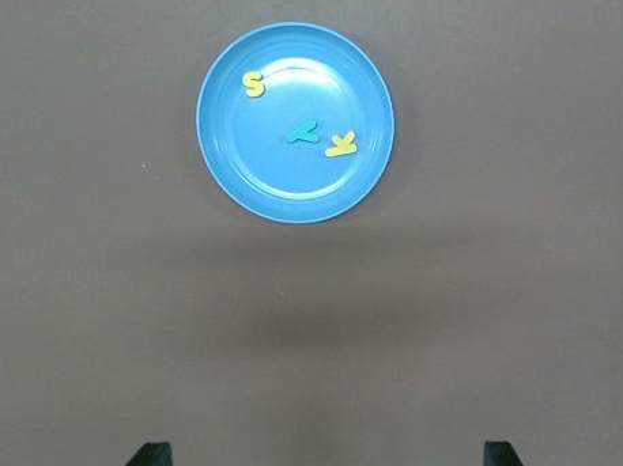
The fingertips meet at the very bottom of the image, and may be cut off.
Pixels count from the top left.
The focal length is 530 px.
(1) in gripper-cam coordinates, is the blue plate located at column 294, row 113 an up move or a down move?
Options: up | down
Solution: up
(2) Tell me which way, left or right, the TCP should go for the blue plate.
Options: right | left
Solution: left
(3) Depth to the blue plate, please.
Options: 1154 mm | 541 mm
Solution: 541 mm
